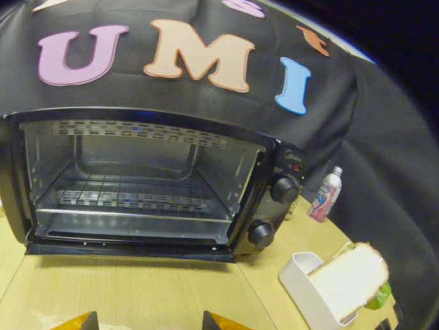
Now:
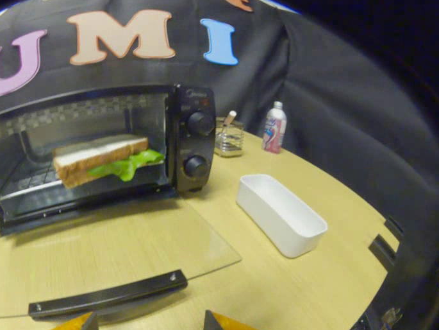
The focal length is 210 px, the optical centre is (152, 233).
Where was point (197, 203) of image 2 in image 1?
[246, 269]
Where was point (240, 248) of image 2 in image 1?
[279, 326]
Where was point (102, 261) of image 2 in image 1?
[138, 315]
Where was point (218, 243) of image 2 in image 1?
[259, 318]
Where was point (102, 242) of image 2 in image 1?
[142, 292]
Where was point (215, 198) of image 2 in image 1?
[263, 267]
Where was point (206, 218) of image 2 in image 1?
[254, 288]
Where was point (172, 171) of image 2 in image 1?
[236, 233]
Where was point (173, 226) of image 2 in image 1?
[219, 291]
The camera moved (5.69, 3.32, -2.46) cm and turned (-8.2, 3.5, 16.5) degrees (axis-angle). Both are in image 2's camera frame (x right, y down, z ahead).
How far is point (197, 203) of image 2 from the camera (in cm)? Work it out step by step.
In image 1: (246, 269)
Lens distortion: too large to triangulate
Depth by eye ≈ 33.0 cm
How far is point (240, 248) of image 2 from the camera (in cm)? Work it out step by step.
In image 1: (279, 326)
Lens distortion: too large to triangulate
Depth by eye ≈ 25.3 cm
